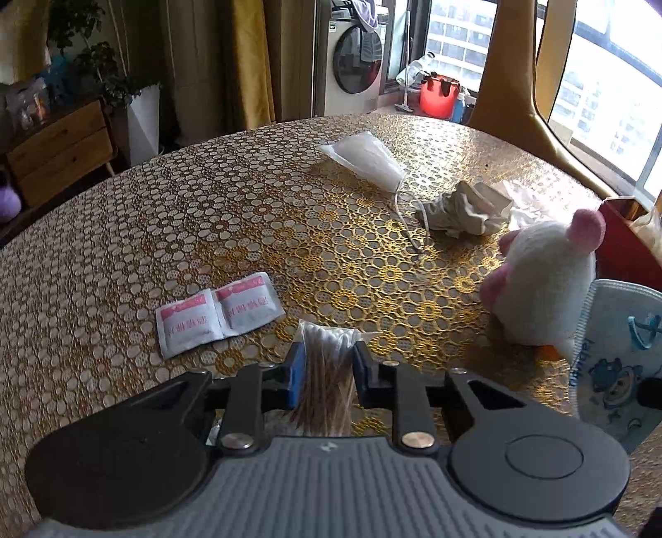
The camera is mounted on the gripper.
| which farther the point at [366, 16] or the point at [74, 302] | point at [366, 16] |
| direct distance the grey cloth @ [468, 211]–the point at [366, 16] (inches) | 68.7 |
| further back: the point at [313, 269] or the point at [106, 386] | point at [313, 269] |
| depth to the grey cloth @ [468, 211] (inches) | 10.7 |
